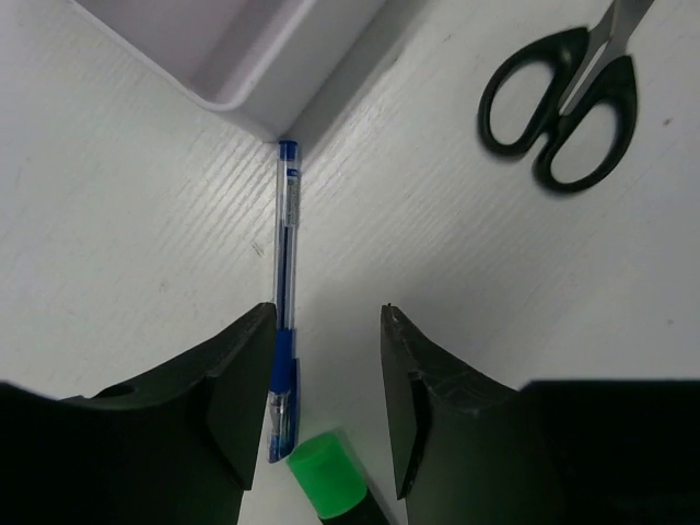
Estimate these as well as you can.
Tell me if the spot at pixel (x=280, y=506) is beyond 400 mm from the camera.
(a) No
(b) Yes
(a) No
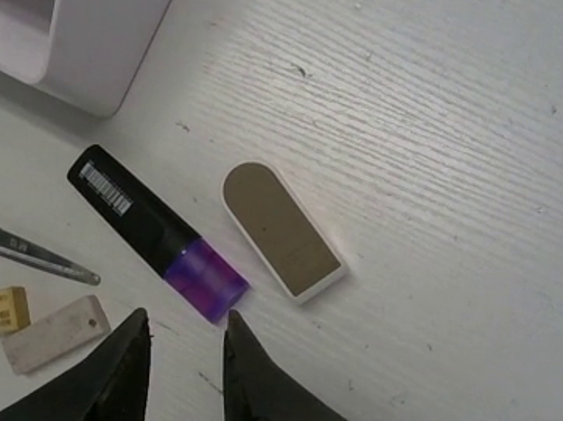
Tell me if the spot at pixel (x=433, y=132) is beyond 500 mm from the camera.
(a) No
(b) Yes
(a) No
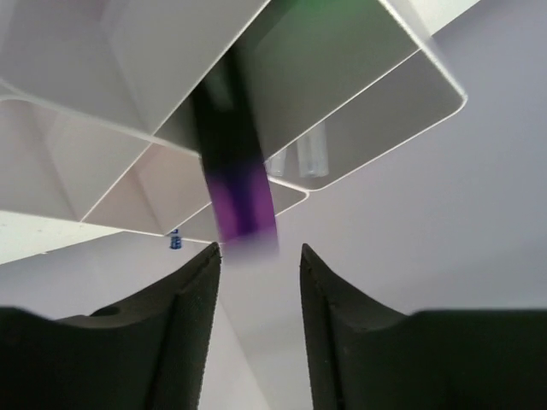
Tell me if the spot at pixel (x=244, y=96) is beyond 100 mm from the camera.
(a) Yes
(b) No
(a) Yes
